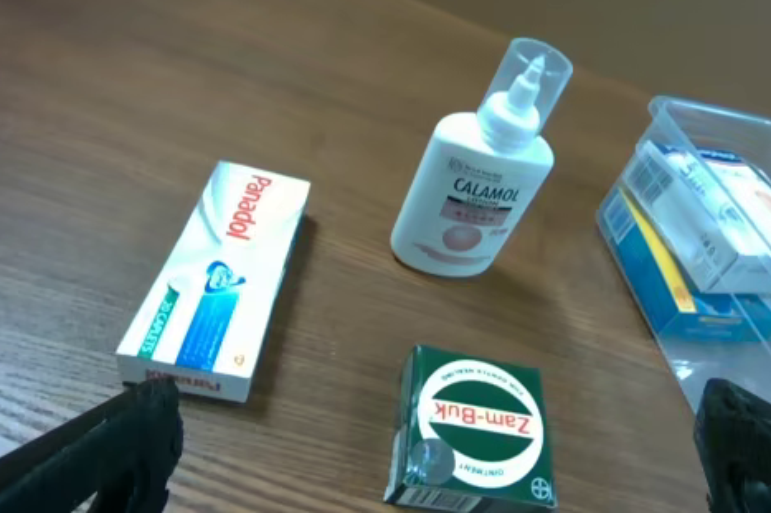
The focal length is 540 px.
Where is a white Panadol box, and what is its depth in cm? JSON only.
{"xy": [197, 330], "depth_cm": 21.6}
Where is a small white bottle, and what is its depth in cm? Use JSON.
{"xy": [486, 164], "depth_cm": 25.1}
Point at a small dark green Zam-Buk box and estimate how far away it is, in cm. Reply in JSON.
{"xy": [471, 444], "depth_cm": 21.8}
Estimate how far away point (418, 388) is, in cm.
23.0
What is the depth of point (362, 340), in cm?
26.6
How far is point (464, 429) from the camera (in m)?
0.222
